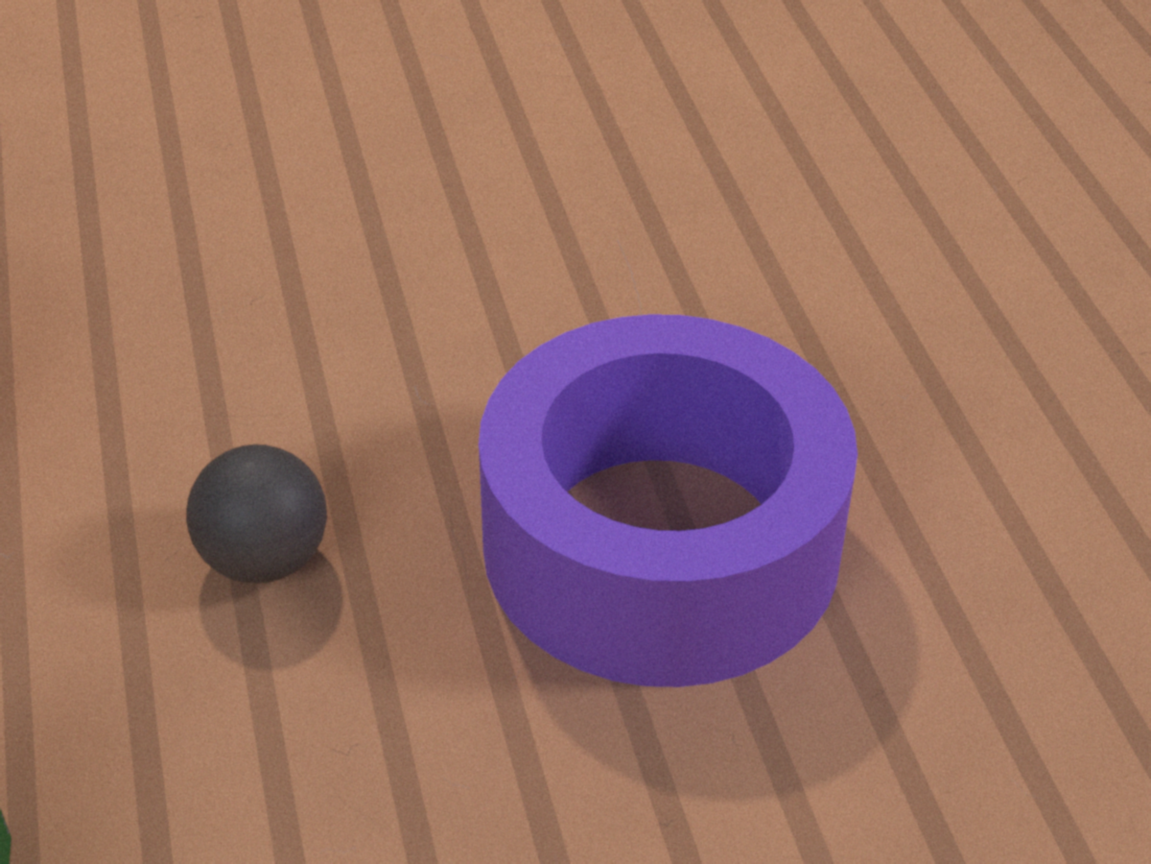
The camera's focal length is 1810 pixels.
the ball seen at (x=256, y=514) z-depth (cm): 54
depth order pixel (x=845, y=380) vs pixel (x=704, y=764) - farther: pixel (x=845, y=380)
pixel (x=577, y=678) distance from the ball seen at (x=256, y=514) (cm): 11
